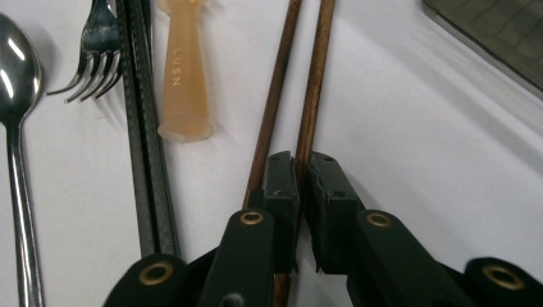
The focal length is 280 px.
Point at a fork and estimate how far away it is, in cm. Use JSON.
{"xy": [99, 67], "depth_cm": 13.1}
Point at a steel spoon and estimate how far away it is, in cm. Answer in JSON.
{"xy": [19, 63], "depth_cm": 12.4}
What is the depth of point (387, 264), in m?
0.051
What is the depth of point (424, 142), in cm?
11.6
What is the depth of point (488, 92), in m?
0.124
